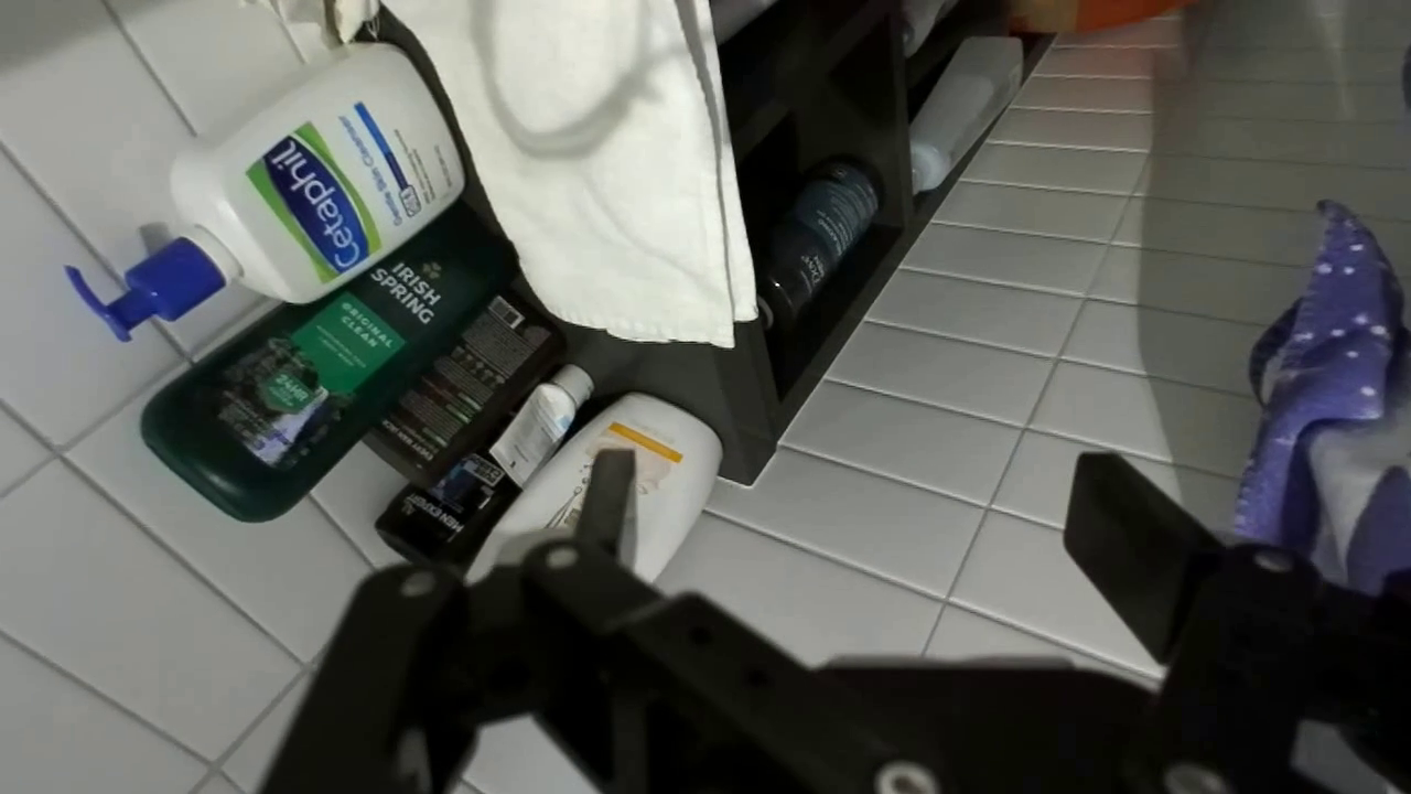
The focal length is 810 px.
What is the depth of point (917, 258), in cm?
71.6
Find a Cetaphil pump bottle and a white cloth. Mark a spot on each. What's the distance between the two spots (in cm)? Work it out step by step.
Cetaphil pump bottle: pixel (315, 183), depth ≈ 41.8 cm
White cloth: pixel (580, 81), depth ≈ 38.3 cm
Offset across the image ≈ 14.7 cm
Depth offset = 41.8 - 38.3 = 3.5 cm
Total distance = sqrt(offset across the image^2 + depth offset^2) = sqrt(14.7^2 + 3.5^2) = 15.1 cm
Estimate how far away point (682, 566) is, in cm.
54.2
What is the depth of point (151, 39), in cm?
39.4
